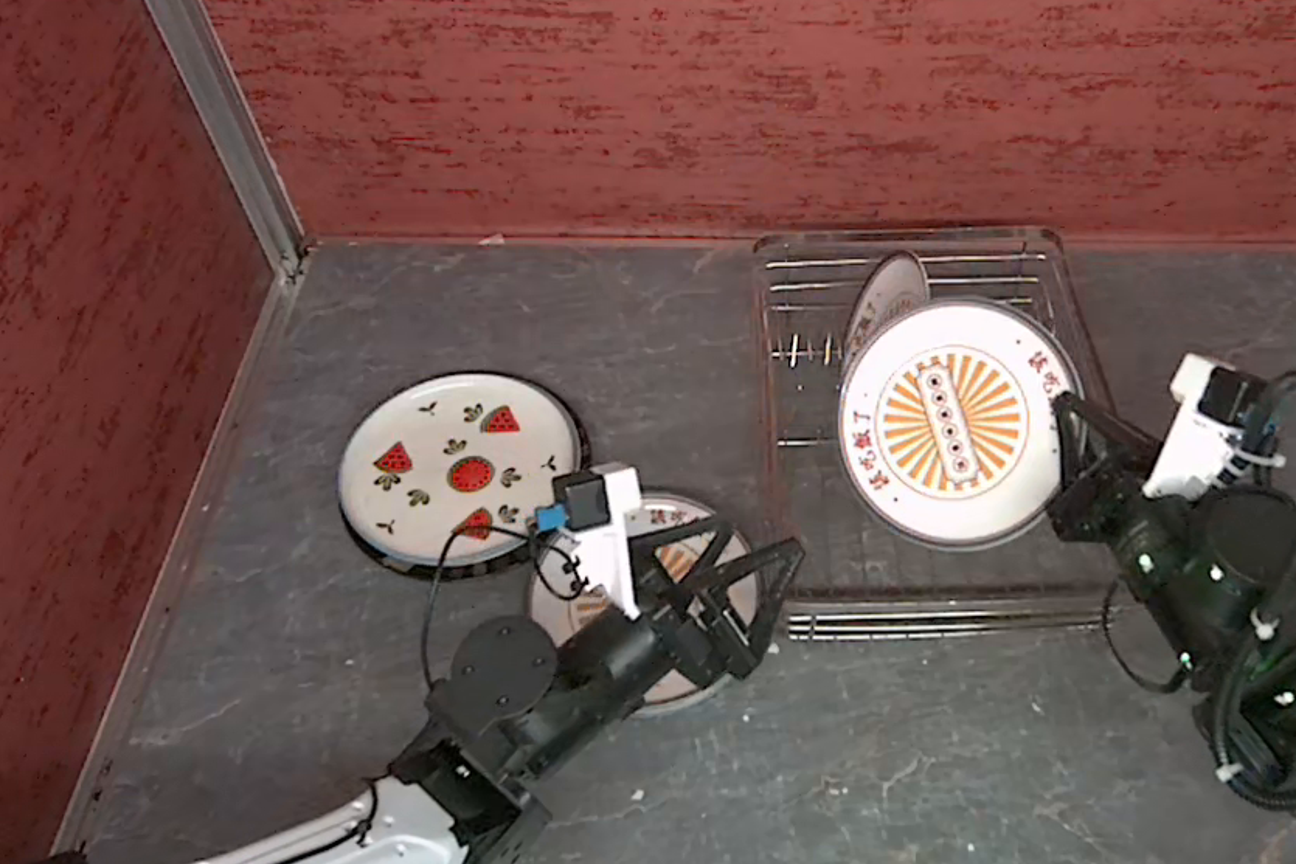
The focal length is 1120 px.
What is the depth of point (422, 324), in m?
1.174
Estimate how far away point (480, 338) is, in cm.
116.9
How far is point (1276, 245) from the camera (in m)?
1.276
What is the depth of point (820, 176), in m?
1.203
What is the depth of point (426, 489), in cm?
100.6
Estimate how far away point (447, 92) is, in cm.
112.7
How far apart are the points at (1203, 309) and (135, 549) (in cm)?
106.9
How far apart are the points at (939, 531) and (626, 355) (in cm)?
45.8
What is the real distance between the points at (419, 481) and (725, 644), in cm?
45.3
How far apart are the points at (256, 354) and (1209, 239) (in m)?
1.071
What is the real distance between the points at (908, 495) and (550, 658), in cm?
31.4
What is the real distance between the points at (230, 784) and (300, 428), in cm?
34.3
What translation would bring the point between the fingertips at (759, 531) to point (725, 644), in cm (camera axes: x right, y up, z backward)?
-1.9, -5.4, 8.5
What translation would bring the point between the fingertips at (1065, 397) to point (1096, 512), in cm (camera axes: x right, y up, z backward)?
0.0, -6.9, 7.8
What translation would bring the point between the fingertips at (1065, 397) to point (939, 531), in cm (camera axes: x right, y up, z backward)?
-8.6, -9.6, -1.5
